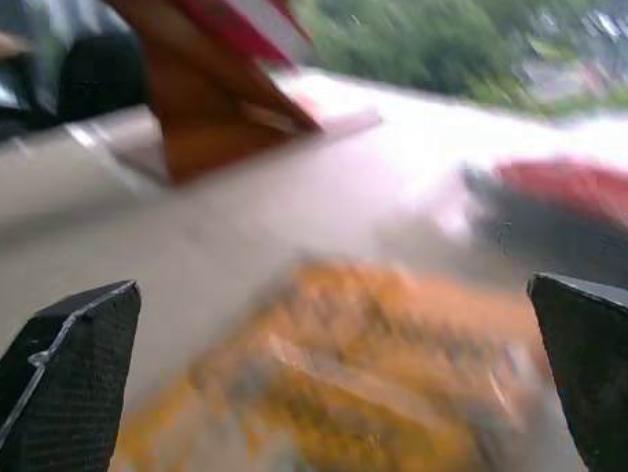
Between the spot at pixel (373, 384) and the spot at pixel (98, 468), which is at greater depth?
the spot at pixel (373, 384)
Quick one: the spot at pixel (491, 380) nearer the lens than the spot at pixel (597, 182)? Answer yes or no.
yes
How far from the camera would you say the spot at pixel (588, 425) is, in millimeters?
83 millimeters
Depth-wise, which is further back, the spot at pixel (232, 431) or the spot at pixel (329, 124)?
the spot at pixel (329, 124)
